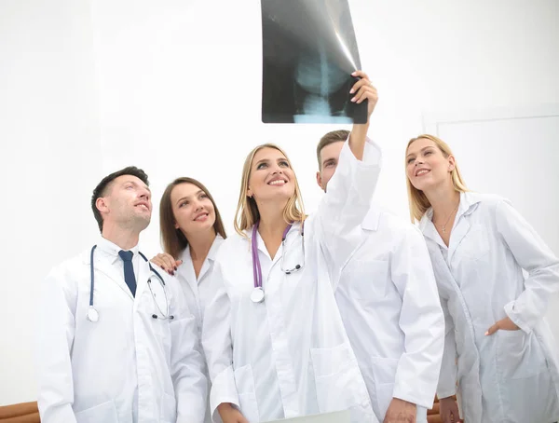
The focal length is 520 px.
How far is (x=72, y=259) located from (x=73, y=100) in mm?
1382

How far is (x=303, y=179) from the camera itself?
2988 mm

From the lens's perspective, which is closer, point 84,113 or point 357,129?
point 357,129

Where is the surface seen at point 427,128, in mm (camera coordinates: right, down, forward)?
(866, -489, 3031)

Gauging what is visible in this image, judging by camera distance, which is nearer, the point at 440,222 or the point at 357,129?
the point at 357,129

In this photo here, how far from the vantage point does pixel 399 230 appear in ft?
5.46

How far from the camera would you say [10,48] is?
7.50 feet

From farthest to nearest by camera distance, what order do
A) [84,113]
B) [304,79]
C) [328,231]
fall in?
[84,113] > [328,231] > [304,79]

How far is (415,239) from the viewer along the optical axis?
166cm

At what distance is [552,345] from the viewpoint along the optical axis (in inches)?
72.1

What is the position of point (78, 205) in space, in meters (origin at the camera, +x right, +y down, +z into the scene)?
(-1.09, -0.03, 2.80)

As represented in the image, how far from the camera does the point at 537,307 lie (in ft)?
5.69

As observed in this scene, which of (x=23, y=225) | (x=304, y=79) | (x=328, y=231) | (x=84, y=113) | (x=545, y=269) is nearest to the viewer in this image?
(x=304, y=79)

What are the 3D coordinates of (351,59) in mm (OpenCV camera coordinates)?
(171, -361, 1225)

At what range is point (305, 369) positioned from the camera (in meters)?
1.52

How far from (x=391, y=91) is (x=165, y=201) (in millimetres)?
1606

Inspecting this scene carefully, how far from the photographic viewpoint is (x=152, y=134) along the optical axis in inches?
120

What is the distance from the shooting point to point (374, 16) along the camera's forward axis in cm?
311

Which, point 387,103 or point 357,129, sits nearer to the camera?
point 357,129

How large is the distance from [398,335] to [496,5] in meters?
2.40

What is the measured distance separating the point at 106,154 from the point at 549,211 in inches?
102

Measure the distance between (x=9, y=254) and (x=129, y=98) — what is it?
1284 millimetres

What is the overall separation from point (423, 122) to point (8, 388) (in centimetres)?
249
